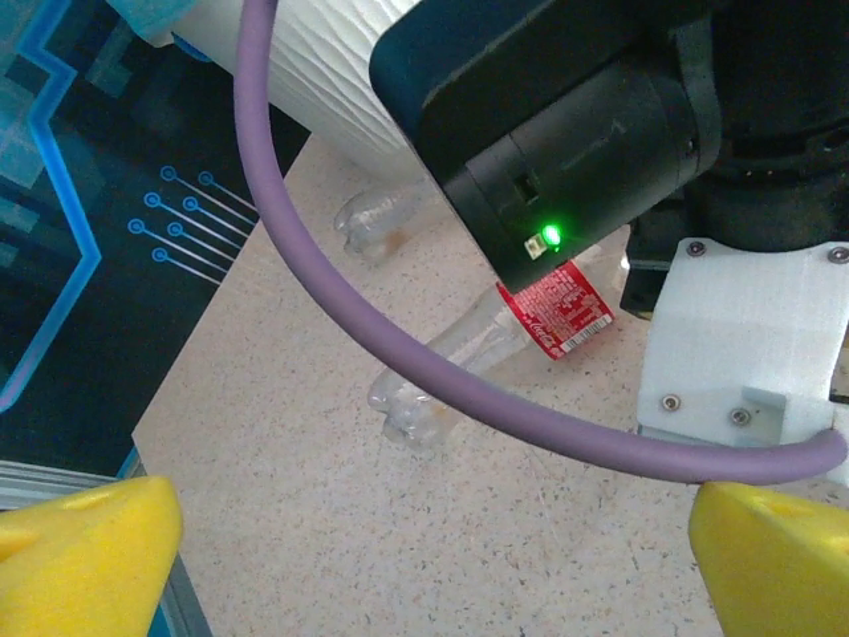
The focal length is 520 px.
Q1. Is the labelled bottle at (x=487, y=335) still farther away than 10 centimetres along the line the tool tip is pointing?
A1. Yes.

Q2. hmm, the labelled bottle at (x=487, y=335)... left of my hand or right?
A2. Right.

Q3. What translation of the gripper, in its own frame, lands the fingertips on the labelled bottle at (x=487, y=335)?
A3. Right 3.5 centimetres; down 8.7 centimetres; forward 22.3 centimetres.

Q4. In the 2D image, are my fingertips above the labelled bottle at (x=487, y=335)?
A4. No.

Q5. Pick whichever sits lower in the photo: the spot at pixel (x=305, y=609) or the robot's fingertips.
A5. The spot at pixel (x=305, y=609).

